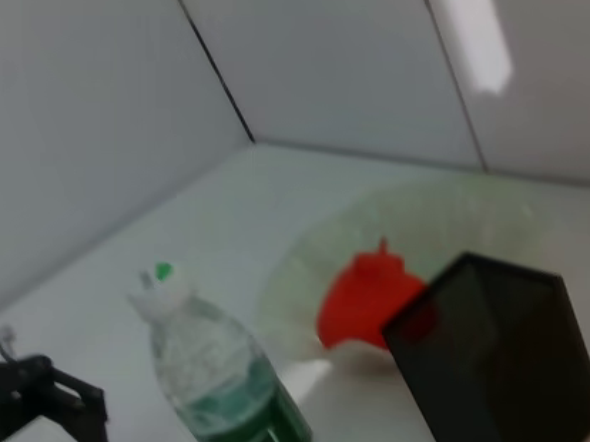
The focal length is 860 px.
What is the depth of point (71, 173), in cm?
97.4
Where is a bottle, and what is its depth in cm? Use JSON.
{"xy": [224, 402], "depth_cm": 47.9}
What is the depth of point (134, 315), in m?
0.819
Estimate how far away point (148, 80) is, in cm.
100.4
